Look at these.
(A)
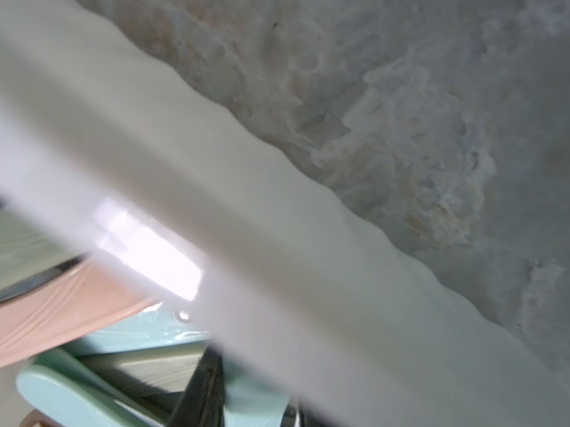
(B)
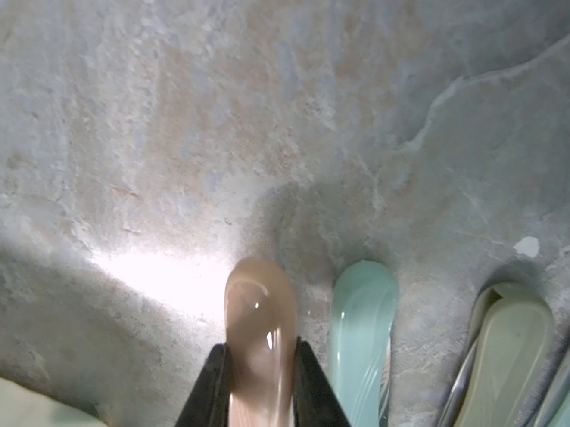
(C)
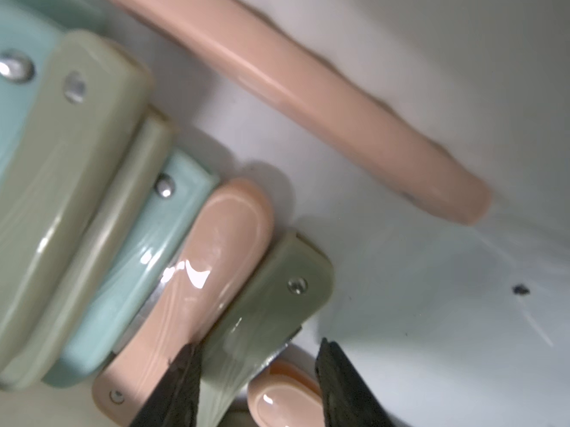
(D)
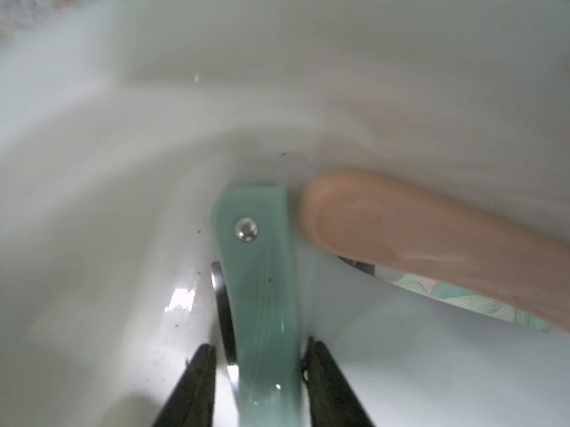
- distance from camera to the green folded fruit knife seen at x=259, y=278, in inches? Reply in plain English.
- The camera is separated from the green folded fruit knife seen at x=259, y=278 by 3.2 inches.
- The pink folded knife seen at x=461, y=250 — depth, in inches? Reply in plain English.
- The camera sees the pink folded knife seen at x=461, y=250 at a depth of 3.3 inches.
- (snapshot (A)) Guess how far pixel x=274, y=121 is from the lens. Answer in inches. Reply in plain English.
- Measured from the camera, pixel x=274, y=121 is 3.1 inches away.
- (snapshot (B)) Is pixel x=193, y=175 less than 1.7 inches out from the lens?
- No.
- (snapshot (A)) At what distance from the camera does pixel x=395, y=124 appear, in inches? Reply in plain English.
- The camera depth at pixel x=395, y=124 is 3.1 inches.
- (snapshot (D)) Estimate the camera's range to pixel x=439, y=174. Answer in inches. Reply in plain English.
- The camera sees pixel x=439, y=174 at a depth of 3.4 inches.
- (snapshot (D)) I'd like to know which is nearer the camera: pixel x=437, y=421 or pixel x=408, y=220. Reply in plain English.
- Comparing how far pixel x=437, y=421 and pixel x=408, y=220 are from the camera, the nearer is pixel x=408, y=220.
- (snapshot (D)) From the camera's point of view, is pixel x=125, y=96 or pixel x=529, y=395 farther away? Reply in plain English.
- Looking at pixel x=529, y=395 and pixel x=125, y=96, the one further back is pixel x=529, y=395.
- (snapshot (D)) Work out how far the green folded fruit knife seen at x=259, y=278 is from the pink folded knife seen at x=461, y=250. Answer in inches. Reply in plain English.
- The direct distance between the green folded fruit knife seen at x=259, y=278 and the pink folded knife seen at x=461, y=250 works out to 2.1 inches.
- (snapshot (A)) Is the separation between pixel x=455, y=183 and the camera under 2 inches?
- No.
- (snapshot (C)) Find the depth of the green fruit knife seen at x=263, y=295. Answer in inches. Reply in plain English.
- The green fruit knife seen at x=263, y=295 is at a depth of 3.7 inches.
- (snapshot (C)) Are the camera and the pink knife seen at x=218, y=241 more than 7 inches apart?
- No.
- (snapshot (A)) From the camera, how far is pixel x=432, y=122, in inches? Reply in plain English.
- The camera sees pixel x=432, y=122 at a depth of 3.1 inches.
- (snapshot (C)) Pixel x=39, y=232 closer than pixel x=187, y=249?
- Yes.
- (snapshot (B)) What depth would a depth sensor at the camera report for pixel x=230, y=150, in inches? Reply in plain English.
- From the lens, pixel x=230, y=150 is about 3.9 inches away.
